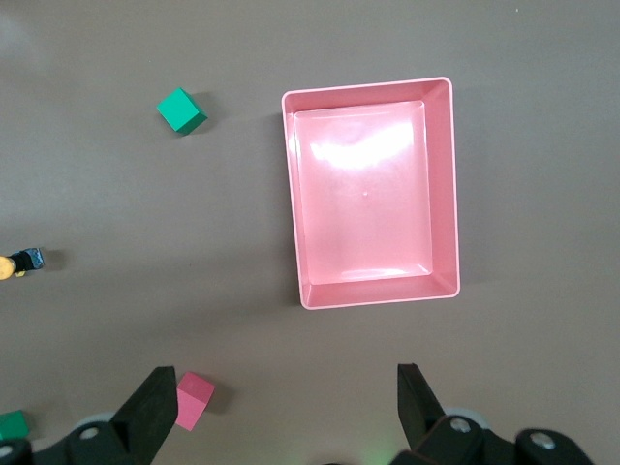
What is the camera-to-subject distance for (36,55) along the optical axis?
615 mm

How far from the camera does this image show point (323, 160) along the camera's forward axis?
0.635 metres

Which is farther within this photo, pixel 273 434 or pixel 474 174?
pixel 273 434

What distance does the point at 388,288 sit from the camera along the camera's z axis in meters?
0.617

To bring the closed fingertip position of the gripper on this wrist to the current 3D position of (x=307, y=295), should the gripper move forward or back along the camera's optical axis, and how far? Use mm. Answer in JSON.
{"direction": "forward", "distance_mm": 440}

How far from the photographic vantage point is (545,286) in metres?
0.661

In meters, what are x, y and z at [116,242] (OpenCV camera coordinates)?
(-0.347, 0.015, 0.661)

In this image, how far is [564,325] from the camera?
2.203ft

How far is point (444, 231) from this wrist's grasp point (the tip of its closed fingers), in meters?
0.486

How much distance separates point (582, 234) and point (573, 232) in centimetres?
1.8

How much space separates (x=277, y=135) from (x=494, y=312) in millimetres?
495

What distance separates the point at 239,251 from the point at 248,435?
359mm

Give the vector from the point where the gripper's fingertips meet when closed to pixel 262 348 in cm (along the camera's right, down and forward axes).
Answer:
(-8.1, 15.0, 52.2)

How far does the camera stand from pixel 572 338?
2.214 ft

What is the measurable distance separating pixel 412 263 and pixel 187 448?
0.556 meters

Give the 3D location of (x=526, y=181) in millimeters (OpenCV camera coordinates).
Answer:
(365, -89, 635)

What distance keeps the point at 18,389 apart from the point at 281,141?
0.680m

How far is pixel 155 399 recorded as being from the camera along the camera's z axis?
0.129 metres

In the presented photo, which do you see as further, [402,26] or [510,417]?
[510,417]

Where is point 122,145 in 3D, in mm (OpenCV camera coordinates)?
(-324, -151, 635)

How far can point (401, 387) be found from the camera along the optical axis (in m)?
0.143

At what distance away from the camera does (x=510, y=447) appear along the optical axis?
10.1cm

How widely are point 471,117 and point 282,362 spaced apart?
541 mm

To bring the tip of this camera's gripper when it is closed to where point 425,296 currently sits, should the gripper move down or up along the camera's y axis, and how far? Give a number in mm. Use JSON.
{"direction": "down", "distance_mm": 37}

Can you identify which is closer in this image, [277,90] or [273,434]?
[277,90]
